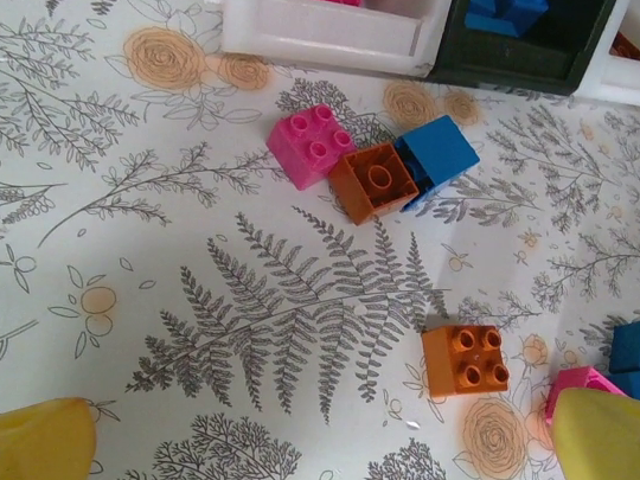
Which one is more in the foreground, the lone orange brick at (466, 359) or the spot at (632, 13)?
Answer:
the lone orange brick at (466, 359)
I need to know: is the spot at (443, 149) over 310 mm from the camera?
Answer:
no
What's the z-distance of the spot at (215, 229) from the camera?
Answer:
212 mm
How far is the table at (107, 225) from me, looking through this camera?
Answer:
194 mm
